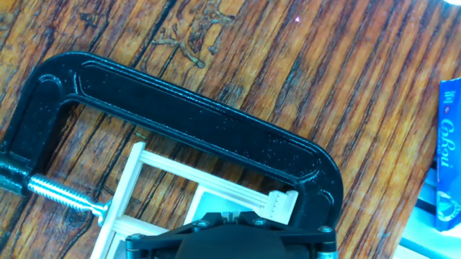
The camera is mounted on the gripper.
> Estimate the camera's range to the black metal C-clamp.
Around 11.2 inches
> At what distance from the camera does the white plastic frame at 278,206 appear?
Around 11.1 inches
